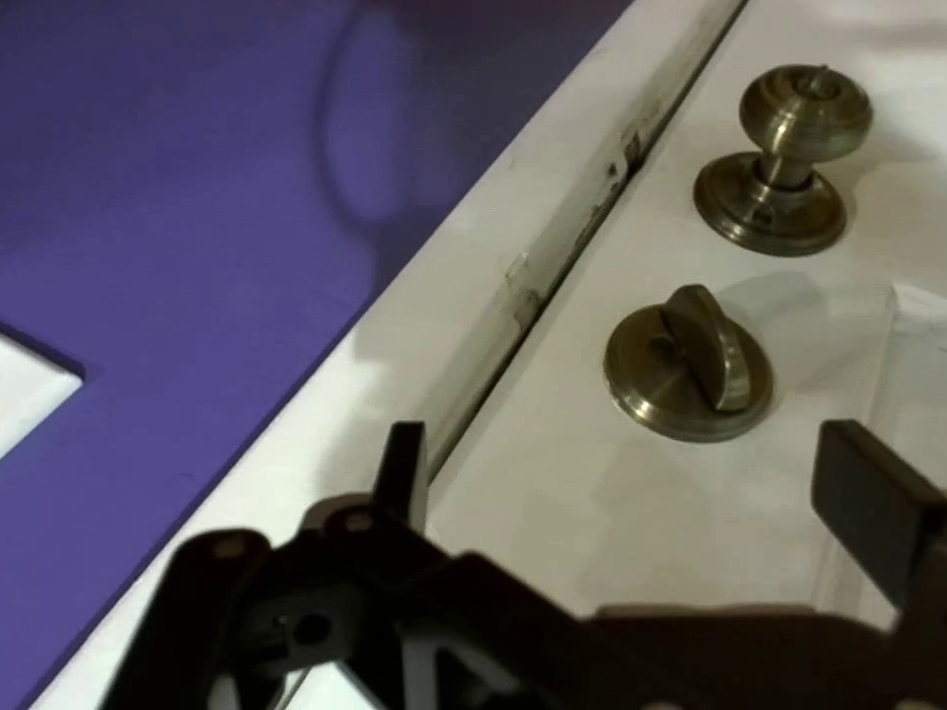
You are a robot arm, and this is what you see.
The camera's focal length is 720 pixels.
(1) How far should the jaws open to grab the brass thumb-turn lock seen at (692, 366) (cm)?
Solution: I'd say 6 cm.
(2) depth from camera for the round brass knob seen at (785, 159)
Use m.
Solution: Depth: 0.30 m.
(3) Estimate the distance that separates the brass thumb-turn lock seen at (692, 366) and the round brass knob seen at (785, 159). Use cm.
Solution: roughly 10 cm
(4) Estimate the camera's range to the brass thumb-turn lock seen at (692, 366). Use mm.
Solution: 262 mm from the camera.
